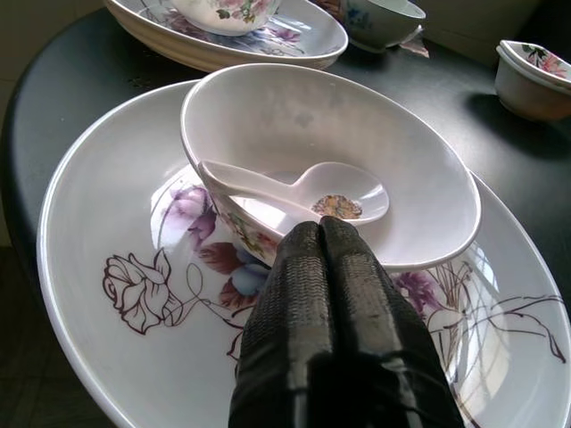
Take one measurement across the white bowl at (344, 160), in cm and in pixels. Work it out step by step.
True span ≈ 13.1 cm
Edges: (197, 84), (476, 229)
Apparent span = √((476 - 197)² + (229 - 84)²) = 314 px
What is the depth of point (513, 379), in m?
0.138
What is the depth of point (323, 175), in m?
0.199
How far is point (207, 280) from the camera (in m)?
0.153
